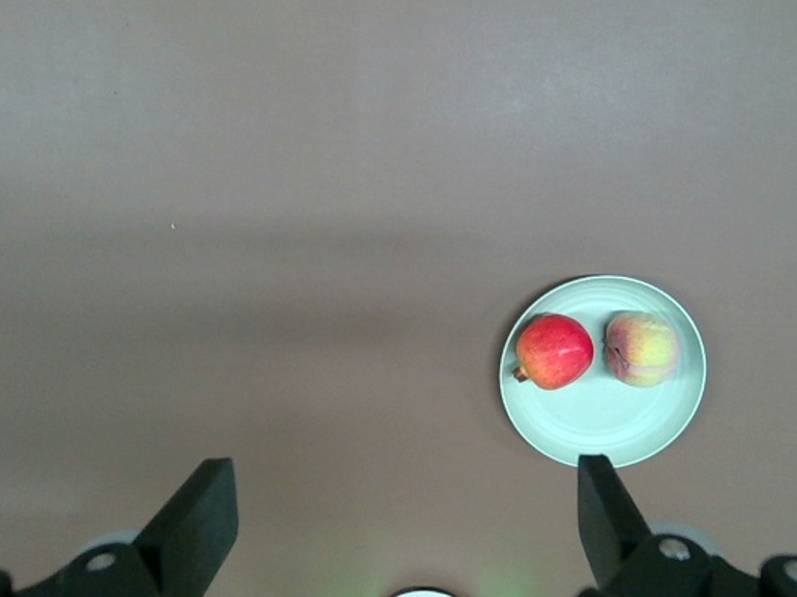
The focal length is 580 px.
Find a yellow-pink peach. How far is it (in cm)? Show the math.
Position in the image: (641, 347)
Opposite edges: (604, 349), (680, 349)
Size in pixels = 680 − 604 = 76 px
Actual size ≈ 7.5 cm
Distance from the camera = focal length × actual size / size in pixels = 580 × 7.5 / 76 = 57.2 cm
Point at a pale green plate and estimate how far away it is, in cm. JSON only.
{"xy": [607, 425], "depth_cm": 65.3}
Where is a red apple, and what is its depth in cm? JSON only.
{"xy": [555, 350], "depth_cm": 55.8}
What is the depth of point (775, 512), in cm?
67.1
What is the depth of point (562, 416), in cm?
65.3
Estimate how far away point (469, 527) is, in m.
0.69
